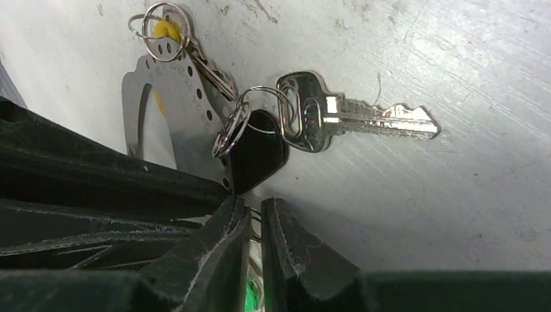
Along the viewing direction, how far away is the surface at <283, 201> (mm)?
It's roughly 140 millimetres from the lens.

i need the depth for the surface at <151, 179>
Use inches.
That's 5.5 inches.

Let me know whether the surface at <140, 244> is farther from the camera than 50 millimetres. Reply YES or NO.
YES

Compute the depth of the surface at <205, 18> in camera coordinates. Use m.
Around 0.150 metres.

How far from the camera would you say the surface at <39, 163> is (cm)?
Depth: 12.5 centimetres.

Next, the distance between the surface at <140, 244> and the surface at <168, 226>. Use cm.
They're about 1.2 centimetres apart.

